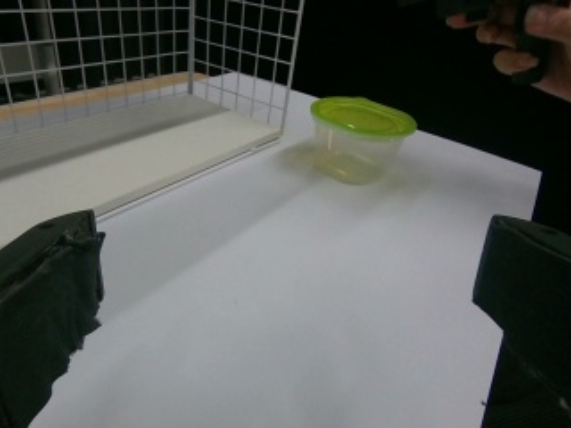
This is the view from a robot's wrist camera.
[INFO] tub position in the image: (361,138)
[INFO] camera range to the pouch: No pouch in view.
